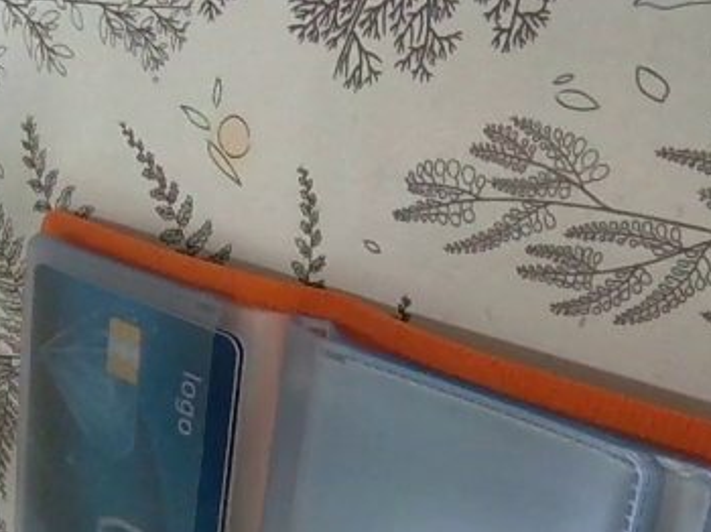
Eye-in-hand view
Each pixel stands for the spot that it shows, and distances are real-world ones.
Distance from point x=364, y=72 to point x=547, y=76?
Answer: 1.2 inches
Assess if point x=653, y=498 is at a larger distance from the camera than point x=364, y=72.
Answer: no
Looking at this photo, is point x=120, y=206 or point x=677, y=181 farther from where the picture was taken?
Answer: point x=120, y=206
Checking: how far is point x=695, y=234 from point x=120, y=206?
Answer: 4.3 inches
